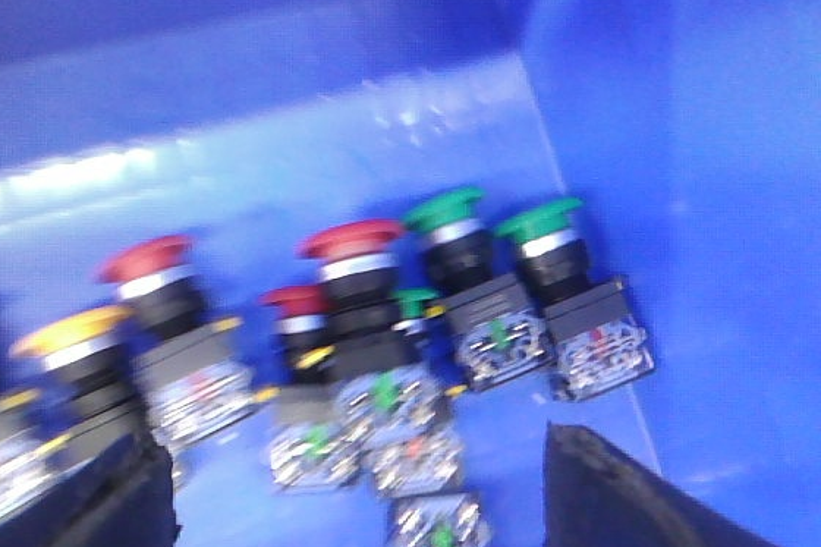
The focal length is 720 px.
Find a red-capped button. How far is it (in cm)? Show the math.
Position in the image: (157, 255)
Opposite edges: (99, 274), (191, 243)
Size in pixels = √((191 - 99)² + (274 - 243)²) = 97 px
Real size ≈ 3.6 cm
Depth = focal length × real size / size in pixels = 720 × 3.6 / 97 = 26.7 cm
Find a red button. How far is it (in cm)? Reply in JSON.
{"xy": [298, 301], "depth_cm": 27.3}
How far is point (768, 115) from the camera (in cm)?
20.2
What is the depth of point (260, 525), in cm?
28.8
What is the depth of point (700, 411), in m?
0.273
